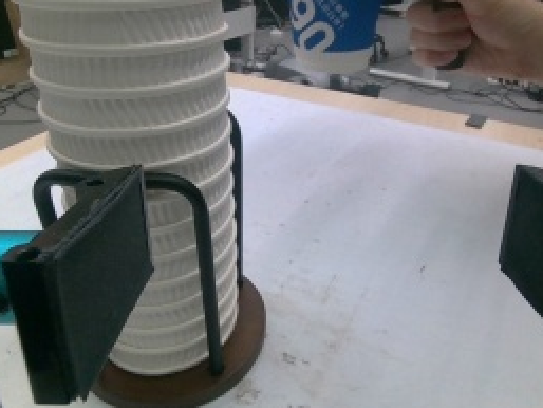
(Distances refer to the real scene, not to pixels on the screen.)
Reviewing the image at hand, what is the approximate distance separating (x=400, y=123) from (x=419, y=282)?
0.942ft

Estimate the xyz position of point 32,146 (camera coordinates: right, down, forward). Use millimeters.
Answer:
(-264, -64, 511)

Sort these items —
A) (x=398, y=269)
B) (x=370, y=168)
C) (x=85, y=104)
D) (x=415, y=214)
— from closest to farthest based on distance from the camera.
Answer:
(x=85, y=104), (x=398, y=269), (x=415, y=214), (x=370, y=168)

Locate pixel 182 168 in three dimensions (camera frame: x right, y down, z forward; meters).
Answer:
(-0.035, -0.014, 0.181)

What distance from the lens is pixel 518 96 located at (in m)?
2.524

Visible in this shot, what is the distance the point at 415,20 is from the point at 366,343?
0.250 metres

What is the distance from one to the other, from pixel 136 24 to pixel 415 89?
2.655m

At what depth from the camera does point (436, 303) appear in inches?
11.56

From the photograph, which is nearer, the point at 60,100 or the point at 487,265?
the point at 60,100

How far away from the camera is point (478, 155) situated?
18.90 inches

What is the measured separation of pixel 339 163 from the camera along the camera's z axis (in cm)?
45.8

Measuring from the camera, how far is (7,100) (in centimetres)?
236.5

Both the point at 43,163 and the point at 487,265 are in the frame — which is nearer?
the point at 487,265

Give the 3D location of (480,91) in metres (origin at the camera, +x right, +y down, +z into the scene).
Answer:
(1.200, -0.643, 2.564)

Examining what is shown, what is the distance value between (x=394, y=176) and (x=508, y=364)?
0.217 meters

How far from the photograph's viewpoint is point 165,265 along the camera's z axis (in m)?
0.200

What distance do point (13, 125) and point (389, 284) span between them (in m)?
2.209

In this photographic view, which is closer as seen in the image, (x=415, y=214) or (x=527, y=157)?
(x=415, y=214)

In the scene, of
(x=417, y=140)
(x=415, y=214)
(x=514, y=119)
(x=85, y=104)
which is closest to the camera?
(x=85, y=104)

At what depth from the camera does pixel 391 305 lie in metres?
0.292

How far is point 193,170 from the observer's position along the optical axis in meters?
0.185

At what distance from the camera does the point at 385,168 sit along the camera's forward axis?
453 millimetres

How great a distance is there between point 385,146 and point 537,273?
421 millimetres
